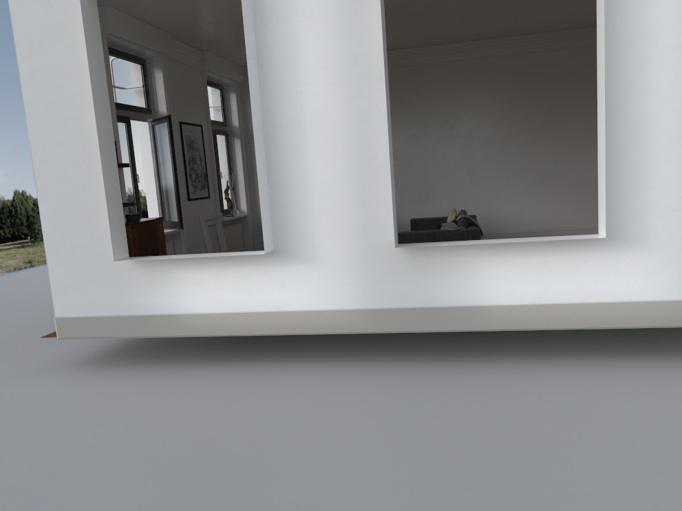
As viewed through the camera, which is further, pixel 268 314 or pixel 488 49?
pixel 488 49

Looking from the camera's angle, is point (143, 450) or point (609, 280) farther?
point (609, 280)

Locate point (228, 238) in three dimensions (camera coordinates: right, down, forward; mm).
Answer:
(-2289, -348, 12371)

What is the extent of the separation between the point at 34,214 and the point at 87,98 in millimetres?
6046

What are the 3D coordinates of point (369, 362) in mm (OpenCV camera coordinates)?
(307, 1141, 6459)

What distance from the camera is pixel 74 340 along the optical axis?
842 cm

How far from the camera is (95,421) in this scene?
5.36 meters

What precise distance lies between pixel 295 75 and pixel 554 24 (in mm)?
7201

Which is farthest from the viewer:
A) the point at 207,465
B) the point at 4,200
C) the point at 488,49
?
the point at 488,49

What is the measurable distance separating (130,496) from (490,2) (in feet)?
27.7

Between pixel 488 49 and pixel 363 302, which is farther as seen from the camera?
pixel 488 49

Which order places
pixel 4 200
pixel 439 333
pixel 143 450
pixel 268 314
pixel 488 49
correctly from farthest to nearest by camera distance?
1. pixel 488 49
2. pixel 4 200
3. pixel 439 333
4. pixel 268 314
5. pixel 143 450

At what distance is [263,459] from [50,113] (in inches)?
176

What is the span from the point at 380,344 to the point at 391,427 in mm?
2338

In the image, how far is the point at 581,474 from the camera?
3.86 m

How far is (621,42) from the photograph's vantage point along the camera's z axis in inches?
212

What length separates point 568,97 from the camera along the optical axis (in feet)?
39.0

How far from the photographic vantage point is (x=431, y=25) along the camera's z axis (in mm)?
10564

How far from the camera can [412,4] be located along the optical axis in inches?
359

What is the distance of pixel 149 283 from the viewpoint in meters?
6.58

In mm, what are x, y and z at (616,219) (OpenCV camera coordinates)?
(2512, -332, 5590)

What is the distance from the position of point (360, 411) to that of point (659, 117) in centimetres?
366

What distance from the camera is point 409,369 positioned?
242 inches
